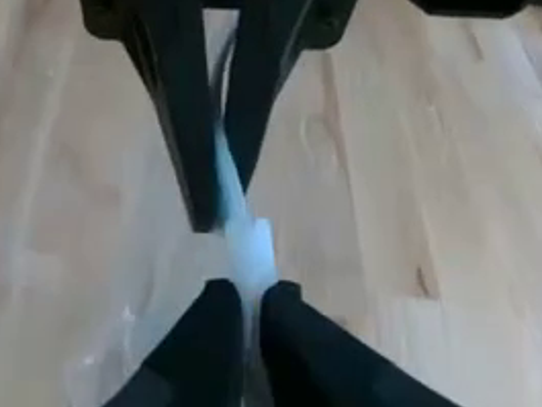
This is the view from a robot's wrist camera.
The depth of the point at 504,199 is 431 millimetres.
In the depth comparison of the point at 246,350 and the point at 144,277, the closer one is the point at 246,350.
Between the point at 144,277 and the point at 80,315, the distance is 37 millimetres.
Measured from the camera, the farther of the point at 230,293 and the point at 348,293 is the point at 348,293.
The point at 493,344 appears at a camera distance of 355 millimetres.
